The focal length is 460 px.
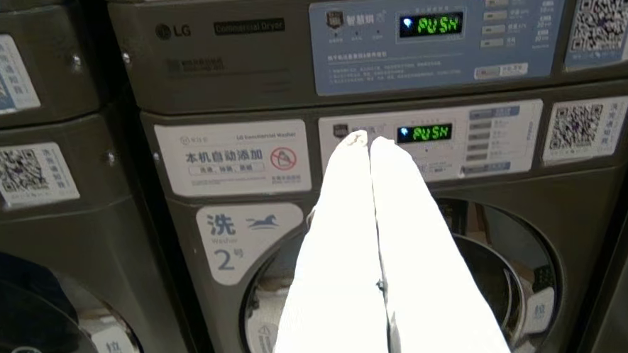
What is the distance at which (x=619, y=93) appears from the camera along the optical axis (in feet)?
1.87

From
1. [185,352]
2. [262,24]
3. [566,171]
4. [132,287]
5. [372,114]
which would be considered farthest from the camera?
[185,352]

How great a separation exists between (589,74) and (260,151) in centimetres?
41.3

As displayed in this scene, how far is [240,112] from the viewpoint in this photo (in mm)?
561

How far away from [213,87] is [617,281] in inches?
28.47

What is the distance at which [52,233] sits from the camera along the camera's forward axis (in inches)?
26.04

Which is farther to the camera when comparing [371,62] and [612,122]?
[612,122]

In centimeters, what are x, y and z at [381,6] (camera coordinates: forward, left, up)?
(49.4, -7.2, 18.1)

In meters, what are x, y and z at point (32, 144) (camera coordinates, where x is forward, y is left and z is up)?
(0.588, 0.351, 0.040)

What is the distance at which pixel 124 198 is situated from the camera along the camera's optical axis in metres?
0.66

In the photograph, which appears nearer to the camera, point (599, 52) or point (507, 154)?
point (599, 52)

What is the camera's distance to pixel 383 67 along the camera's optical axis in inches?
20.83

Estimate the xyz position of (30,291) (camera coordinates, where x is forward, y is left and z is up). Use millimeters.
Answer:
(723, 437, -178)

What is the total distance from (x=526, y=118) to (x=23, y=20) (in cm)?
59.5

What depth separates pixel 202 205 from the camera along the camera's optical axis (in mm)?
638

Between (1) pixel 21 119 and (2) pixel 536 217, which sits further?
(2) pixel 536 217

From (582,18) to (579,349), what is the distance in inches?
26.07

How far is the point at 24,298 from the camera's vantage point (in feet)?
2.42

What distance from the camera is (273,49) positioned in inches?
20.40

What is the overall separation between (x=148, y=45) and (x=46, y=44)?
4.73 inches

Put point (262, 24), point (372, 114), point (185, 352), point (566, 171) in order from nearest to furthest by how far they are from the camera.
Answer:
point (262, 24) → point (372, 114) → point (566, 171) → point (185, 352)

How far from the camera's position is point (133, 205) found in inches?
26.39

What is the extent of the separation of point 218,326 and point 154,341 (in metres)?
0.12
